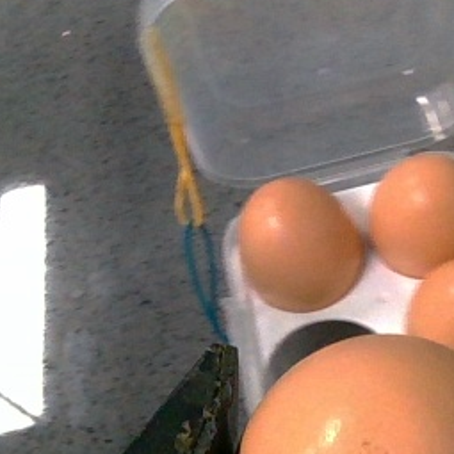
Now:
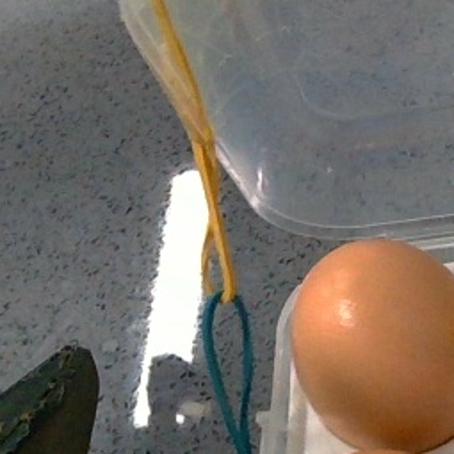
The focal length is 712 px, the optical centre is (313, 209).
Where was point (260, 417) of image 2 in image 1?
[223, 303]
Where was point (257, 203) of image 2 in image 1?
[202, 167]
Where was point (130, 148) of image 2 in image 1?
[55, 146]
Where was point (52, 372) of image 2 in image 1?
on the gripper
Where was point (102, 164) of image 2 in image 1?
[32, 161]
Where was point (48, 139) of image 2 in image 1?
out of view
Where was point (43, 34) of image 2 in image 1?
out of view
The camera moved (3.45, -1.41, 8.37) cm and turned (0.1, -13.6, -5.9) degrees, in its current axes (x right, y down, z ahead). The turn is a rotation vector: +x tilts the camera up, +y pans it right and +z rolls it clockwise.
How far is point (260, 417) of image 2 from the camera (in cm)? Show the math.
In image 1: (223, 303)
Lens distortion: small
Without the rotation = (223, 303) rotated by (-0.1, 13.6, 5.9) degrees = (383, 303)
Parallax in x = 383 - 260 = 123 px
Pixels from centre = 383 - 313 = 70 px
Depth = (focal length · move right - pixels from centre · move ahead) / parallax = (712 · 3.45 - 70 · 8.37) / 123 = (2456.4 - 585.9) / 123 = 1870.5 / 123 = 15.2 cm
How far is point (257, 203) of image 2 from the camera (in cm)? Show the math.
In image 1: (202, 167)
Lens distortion: small
Without the rotation = (202, 167) rotated by (-0.1, 13.6, 5.9) degrees = (377, 166)
Parallax in x = 377 - 257 = 120 px
Pixels from centre = 377 - 313 = 64 px
Depth = (focal length · move right - pixels from centre · move ahead) / parallax = (712 · 3.45 - 64 · 8.37) / 120 = (2456.4 - 535.68) / 120 = 1920.72 / 120 = 16.0 cm
